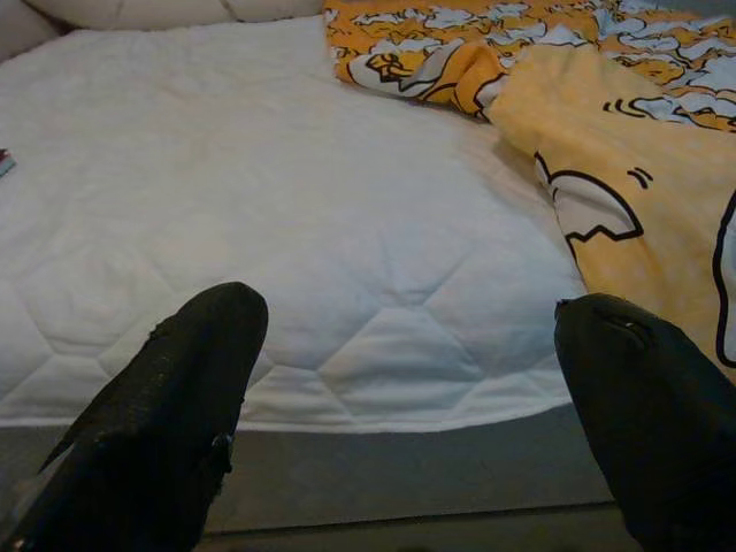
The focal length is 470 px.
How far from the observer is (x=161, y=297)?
430 millimetres

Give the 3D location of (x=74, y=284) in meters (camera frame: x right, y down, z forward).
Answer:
(-0.283, 0.005, 0.441)

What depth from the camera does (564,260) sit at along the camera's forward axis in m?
0.435

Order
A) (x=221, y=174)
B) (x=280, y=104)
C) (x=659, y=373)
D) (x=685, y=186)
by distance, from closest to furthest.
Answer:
1. (x=659, y=373)
2. (x=685, y=186)
3. (x=221, y=174)
4. (x=280, y=104)

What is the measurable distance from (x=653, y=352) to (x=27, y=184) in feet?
2.357

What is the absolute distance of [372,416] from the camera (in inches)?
16.61

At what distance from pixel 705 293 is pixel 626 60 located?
2.069 ft

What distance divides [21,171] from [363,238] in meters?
0.492

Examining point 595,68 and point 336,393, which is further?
point 595,68

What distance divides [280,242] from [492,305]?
0.711 feet

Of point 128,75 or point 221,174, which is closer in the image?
point 221,174

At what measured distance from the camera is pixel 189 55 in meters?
1.027

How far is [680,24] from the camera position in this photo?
101.1cm

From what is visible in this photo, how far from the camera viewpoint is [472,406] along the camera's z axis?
1.394 ft

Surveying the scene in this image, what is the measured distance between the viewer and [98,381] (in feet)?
1.361

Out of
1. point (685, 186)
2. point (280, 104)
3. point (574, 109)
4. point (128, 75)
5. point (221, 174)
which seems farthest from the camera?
point (128, 75)

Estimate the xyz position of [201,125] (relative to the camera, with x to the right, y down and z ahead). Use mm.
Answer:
(-261, -234, 713)

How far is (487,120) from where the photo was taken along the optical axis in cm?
66.7

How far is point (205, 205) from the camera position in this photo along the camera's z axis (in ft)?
1.748

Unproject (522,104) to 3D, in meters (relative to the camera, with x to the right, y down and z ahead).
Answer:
(0.174, -0.203, 0.539)

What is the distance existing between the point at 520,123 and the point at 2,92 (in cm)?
94.4

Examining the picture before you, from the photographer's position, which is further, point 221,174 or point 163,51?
point 163,51

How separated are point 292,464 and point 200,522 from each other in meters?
0.426
